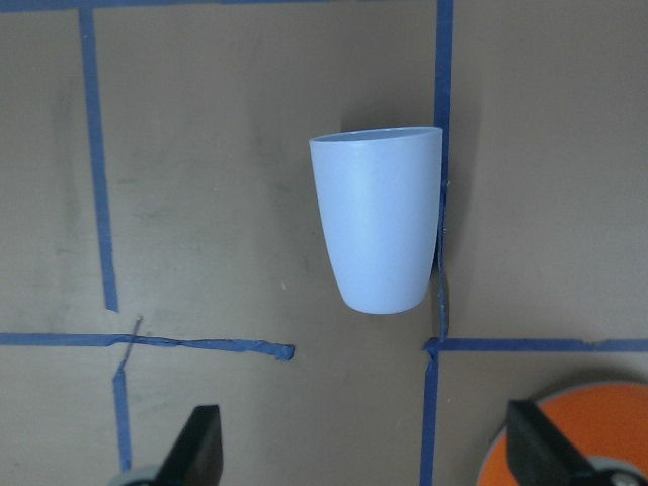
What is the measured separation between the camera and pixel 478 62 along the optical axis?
0.305 m

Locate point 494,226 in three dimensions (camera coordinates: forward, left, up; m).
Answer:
(0.326, -0.117, 0.013)

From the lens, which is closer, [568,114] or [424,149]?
[424,149]

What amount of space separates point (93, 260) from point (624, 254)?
0.377 metres

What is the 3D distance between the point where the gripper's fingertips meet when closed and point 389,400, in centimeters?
20.8

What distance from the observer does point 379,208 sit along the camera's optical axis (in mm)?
260

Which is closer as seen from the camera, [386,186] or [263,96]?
[386,186]

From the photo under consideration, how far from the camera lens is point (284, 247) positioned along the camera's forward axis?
0.336m

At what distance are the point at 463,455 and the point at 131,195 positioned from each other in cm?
31.5

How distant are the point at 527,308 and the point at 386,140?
175mm

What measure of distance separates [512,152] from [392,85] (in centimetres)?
9.2

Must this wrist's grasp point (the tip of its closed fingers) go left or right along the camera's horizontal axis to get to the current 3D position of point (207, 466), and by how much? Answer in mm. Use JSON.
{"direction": "left", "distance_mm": 45}

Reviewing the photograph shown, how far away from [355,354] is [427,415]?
7.3cm

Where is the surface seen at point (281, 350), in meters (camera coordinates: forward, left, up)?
(0.351, 0.032, -0.079)

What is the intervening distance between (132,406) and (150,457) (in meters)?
0.046

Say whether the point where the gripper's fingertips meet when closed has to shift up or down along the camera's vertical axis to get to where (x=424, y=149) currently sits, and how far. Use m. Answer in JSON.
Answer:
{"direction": "up", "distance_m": 0.109}

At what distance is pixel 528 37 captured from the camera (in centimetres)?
30.0

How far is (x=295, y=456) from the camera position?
0.369m

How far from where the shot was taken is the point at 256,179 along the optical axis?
1.072 feet

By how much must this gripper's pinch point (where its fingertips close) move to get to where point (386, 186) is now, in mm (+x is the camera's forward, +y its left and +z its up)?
(95, -21, 89)

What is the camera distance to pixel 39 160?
1.085ft

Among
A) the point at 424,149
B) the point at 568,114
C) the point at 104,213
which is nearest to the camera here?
the point at 424,149

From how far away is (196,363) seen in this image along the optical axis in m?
0.357

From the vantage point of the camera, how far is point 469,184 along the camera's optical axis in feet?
1.053

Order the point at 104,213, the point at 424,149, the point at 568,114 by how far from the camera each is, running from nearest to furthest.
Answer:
the point at 424,149
the point at 568,114
the point at 104,213

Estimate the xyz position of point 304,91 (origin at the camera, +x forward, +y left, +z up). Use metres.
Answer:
(0.313, 0.014, 0.102)

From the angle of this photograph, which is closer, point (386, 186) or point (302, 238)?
point (386, 186)
